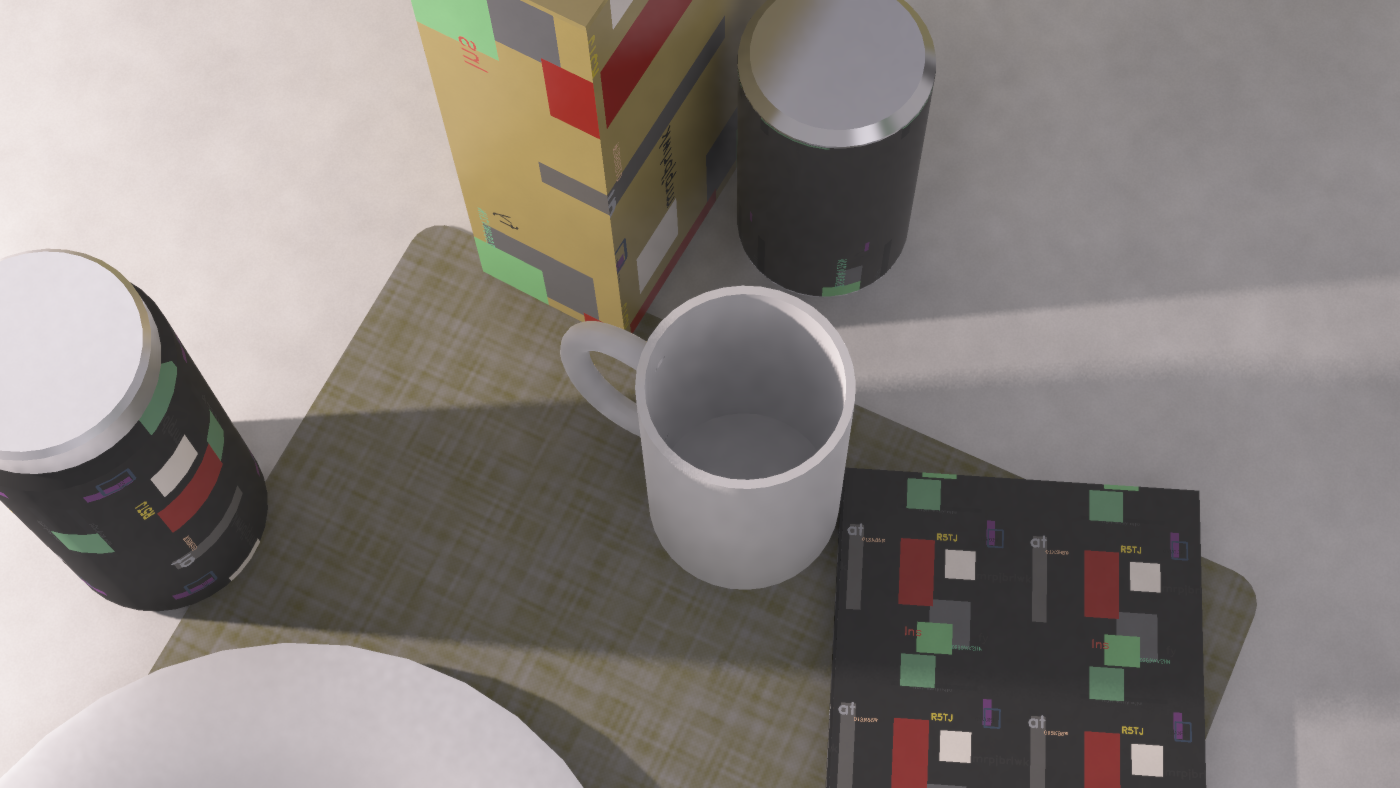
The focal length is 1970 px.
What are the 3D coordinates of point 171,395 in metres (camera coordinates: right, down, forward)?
(-0.160, 0.000, 0.595)

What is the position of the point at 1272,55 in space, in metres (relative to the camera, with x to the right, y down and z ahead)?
(0.229, -0.136, 0.789)

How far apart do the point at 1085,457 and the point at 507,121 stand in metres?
0.25

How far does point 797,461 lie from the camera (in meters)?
0.72

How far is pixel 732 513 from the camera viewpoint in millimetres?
630

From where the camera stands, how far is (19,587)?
712 millimetres

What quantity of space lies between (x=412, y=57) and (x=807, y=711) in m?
0.31

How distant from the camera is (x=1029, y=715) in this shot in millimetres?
676

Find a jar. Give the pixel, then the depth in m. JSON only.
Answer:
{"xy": [118, 438], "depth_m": 0.581}

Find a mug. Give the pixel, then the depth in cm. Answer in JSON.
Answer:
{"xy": [732, 420], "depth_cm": 72.6}

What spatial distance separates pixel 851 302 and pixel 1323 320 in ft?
0.58

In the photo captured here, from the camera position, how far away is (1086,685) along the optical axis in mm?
680

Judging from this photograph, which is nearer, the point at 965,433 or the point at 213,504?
the point at 213,504

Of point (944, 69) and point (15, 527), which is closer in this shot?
point (15, 527)

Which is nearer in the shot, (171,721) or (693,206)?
(171,721)

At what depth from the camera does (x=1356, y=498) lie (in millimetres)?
716

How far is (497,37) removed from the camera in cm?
57.8

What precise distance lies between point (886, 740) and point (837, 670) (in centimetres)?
2.9

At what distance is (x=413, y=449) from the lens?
72.8cm
